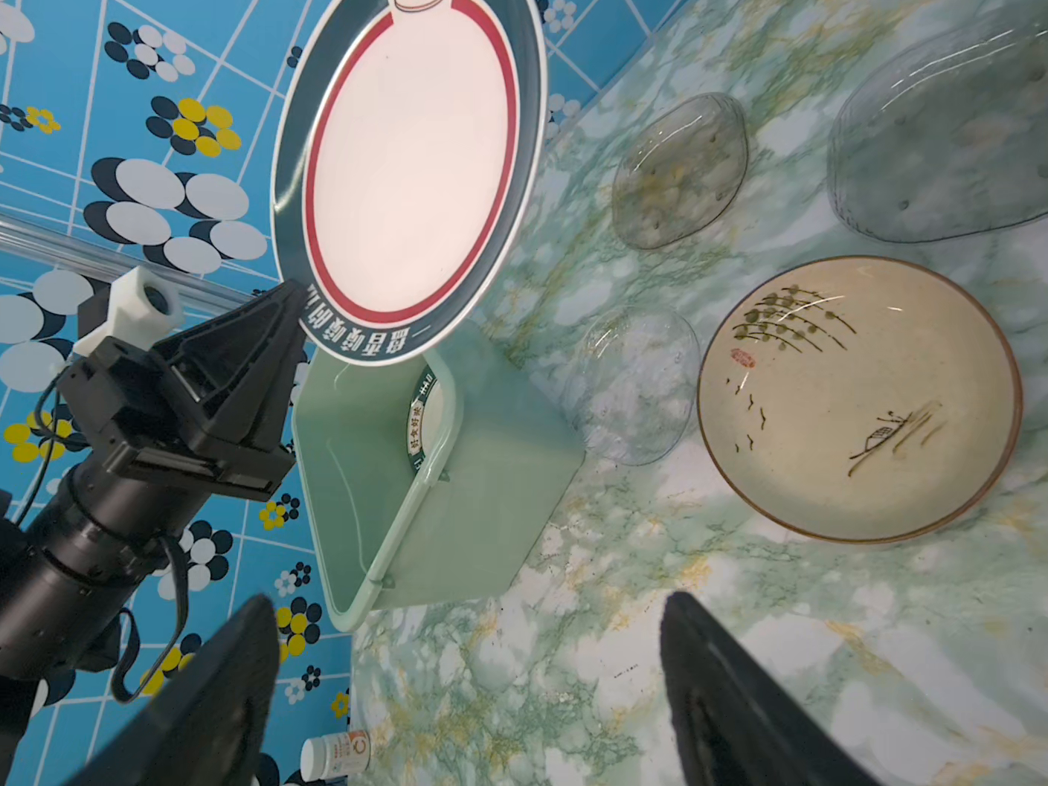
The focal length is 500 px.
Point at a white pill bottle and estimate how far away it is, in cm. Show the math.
Pixel: (332, 756)
Edge pixels: (300, 763), (371, 749)
Apparent size = √((371 − 300)² + (763 − 749)²) = 72 px
Actual size ≈ 9.4 cm
Distance from the camera = focal length × actual size ÷ apparent size = 500 × 9.4 ÷ 72 = 65.3 cm
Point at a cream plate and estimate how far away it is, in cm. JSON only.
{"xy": [856, 395], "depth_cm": 33.7}
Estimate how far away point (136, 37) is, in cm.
59.4
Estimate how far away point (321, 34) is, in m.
0.256
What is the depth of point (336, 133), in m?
0.264
